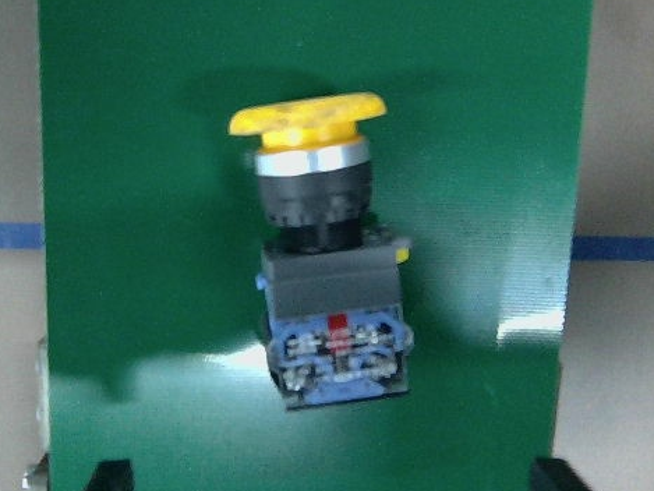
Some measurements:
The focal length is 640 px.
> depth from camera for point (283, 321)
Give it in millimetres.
Roughly 156 mm from the viewpoint.
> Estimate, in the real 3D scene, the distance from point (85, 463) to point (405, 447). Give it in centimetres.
About 9.4 cm, straight-line.
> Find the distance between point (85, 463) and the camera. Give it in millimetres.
The camera is 184 mm from point (85, 463).
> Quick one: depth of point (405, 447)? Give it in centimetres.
Close to 19.7 cm.
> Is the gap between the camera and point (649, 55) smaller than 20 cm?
no
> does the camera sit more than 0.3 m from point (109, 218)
no
